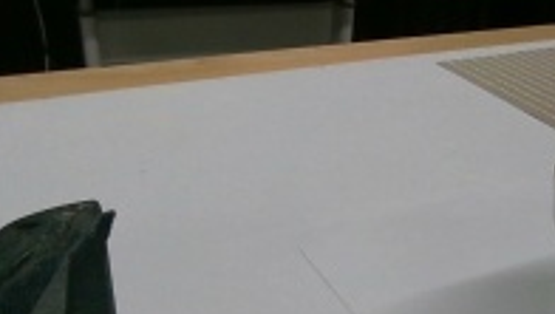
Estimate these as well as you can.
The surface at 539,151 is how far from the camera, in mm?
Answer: ~369 mm
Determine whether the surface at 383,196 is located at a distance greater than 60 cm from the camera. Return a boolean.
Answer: false
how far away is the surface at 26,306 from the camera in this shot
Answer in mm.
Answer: ~71 mm
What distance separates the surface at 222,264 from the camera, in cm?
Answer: ~26.6 cm
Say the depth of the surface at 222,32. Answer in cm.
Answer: ~175.7 cm
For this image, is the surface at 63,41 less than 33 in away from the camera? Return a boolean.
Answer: false
